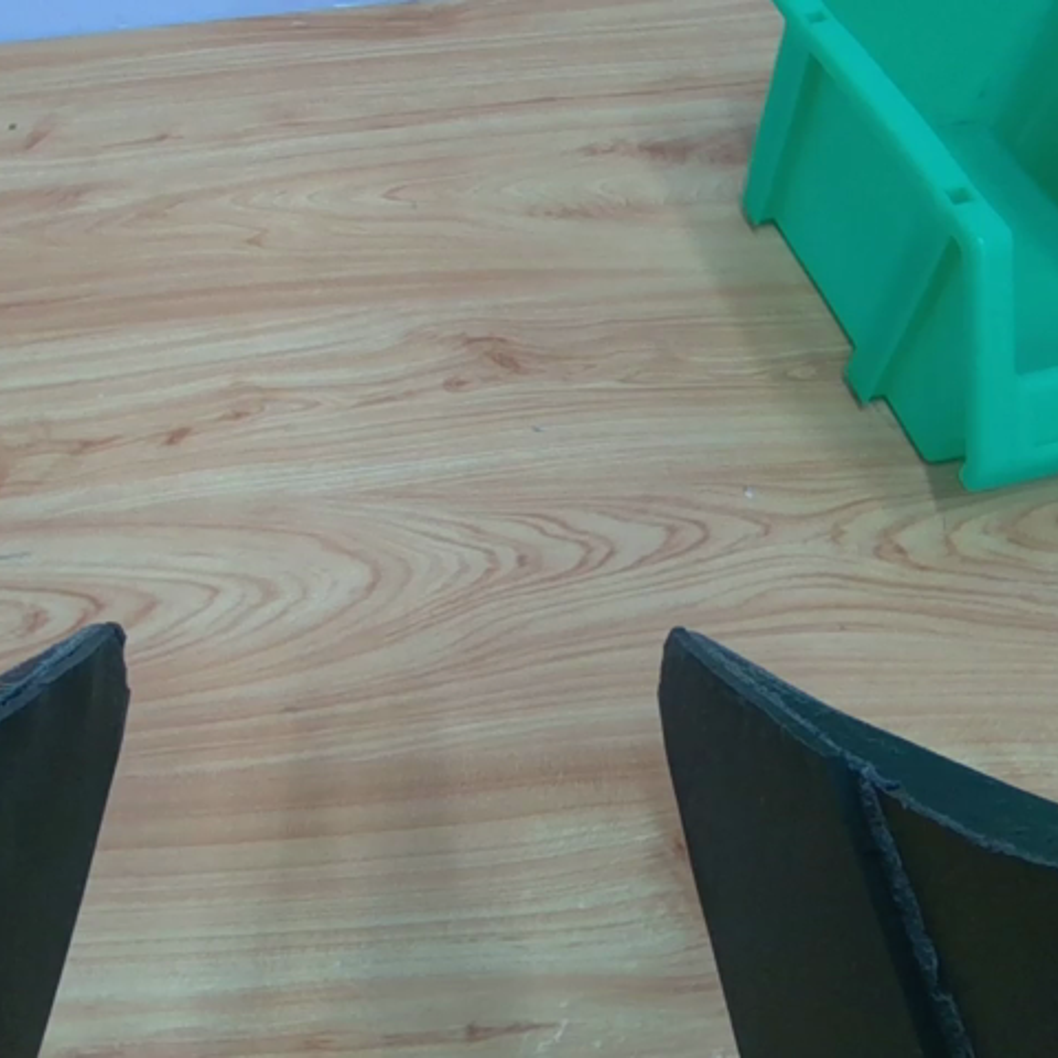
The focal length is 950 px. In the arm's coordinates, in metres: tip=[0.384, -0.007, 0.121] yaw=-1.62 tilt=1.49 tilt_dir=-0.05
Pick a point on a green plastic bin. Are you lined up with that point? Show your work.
Green plastic bin: pixel (1037, 175)
Where the gripper would land if lowered vertically: (431, 863)
Offset right in the picture ~ 0.232 m
Offset up in the picture ~ 0.246 m
Picture right, in the arm's axes = (cos(yaw), sin(yaw)) = (cos(-1.62), sin(-1.62)) = (-0.049, -0.999)
Picture up, in the arm's axes = (-sin(yaw), cos(yaw)) = (0.999, -0.049)
Move = offset right * picture right + offset up * picture up = 0.232 * (-0.049, -0.999) + 0.246 * (0.999, -0.049) = (0.234, -0.244) m
New position = tip + move = (0.384, -0.007) + (0.234, -0.244) = (0.618, -0.251) m
Length of the move = sqrt(0.234**2 + (-0.244)**2) = 0.338 m
Lined up (within 0.02 m)? 0.338 >= 0.02, so no
